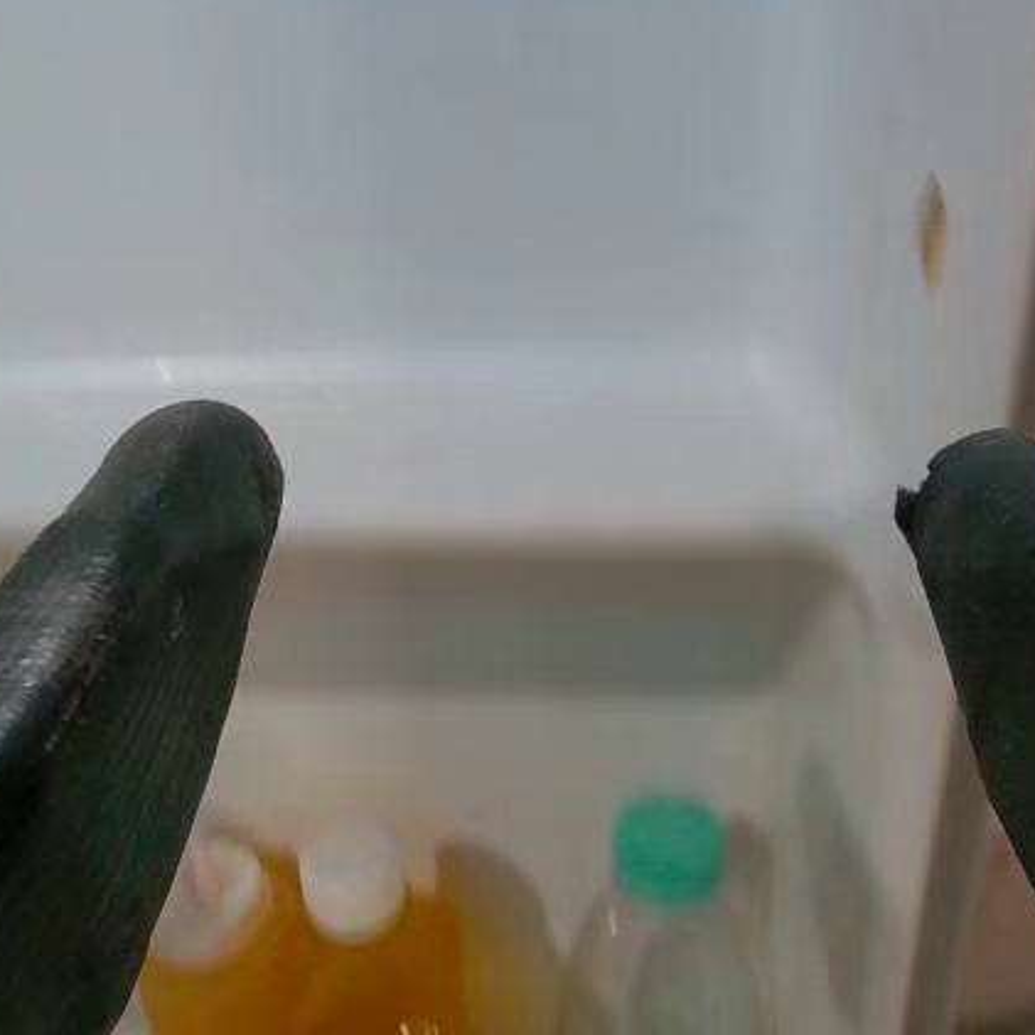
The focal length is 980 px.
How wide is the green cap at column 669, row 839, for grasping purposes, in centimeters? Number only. 2.9
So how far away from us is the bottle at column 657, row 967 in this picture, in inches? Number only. 10.9
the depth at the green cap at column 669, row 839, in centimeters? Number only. 25.4
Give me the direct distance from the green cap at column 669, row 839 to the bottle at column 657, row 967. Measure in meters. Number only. 0.051
